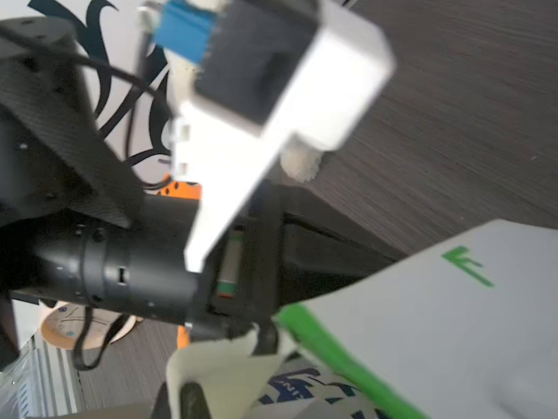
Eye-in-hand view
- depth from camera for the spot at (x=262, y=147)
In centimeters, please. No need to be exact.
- The z-distance from the camera to the spot at (x=262, y=147) is 10 centimeters.
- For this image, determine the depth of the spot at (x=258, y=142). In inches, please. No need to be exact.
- The depth of the spot at (x=258, y=142) is 4 inches.
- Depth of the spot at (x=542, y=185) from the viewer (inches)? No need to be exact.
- In camera coordinates, the spot at (x=542, y=185) has a depth of 13 inches.
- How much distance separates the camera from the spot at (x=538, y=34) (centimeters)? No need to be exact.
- The camera is separated from the spot at (x=538, y=34) by 39 centimeters.
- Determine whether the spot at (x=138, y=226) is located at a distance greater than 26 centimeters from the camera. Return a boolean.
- false
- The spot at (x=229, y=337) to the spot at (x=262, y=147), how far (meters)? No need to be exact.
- The real-world distance between the spot at (x=229, y=337) and the spot at (x=262, y=147) is approximately 0.06 meters.
